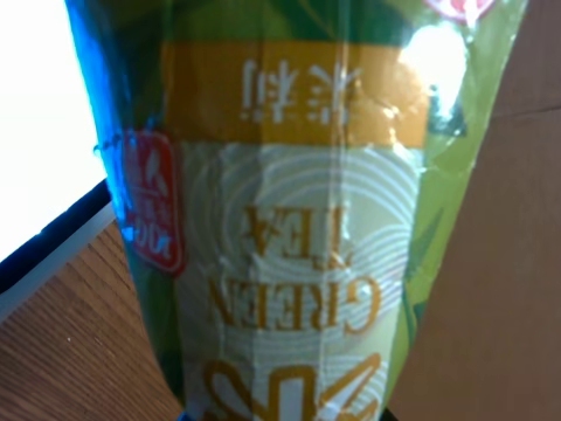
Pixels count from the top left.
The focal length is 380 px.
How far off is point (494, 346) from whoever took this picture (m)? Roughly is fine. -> 0.31m.
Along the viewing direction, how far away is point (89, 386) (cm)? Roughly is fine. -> 19cm.
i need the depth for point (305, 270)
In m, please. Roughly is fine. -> 0.05m.
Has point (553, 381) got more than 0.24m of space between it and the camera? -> Yep.
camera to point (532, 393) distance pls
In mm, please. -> 337mm.
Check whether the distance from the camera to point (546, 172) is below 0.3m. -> Yep.
